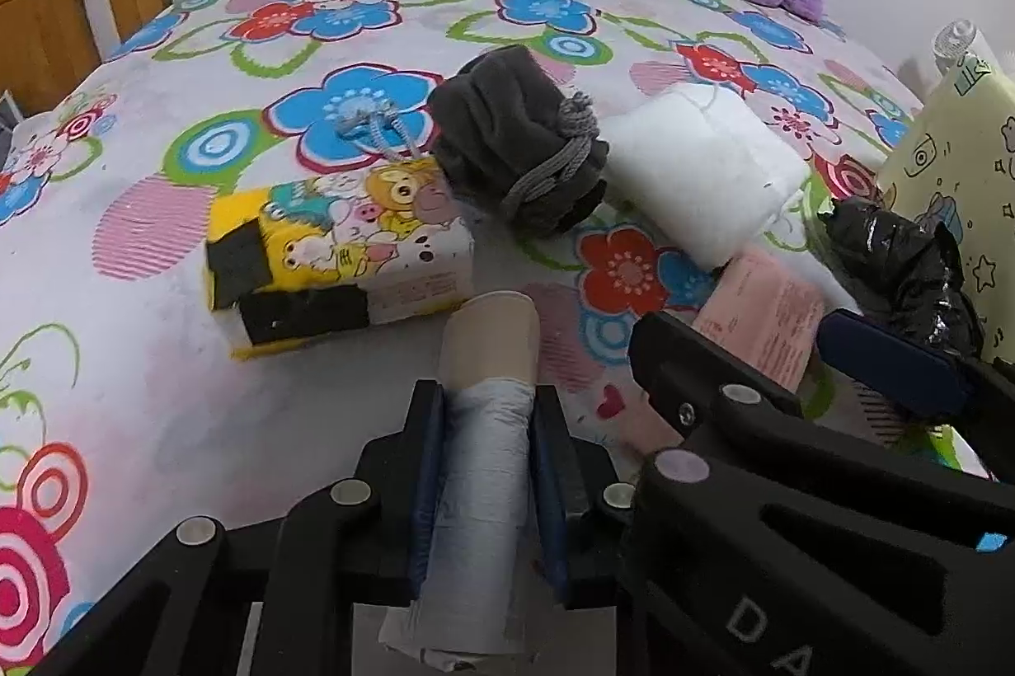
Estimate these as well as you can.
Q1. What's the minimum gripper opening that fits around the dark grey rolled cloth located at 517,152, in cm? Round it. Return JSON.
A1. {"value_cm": 6}

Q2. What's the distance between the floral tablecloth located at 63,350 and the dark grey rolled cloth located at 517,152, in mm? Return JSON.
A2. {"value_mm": 166}

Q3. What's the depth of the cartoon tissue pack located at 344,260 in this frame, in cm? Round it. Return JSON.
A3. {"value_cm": 13}

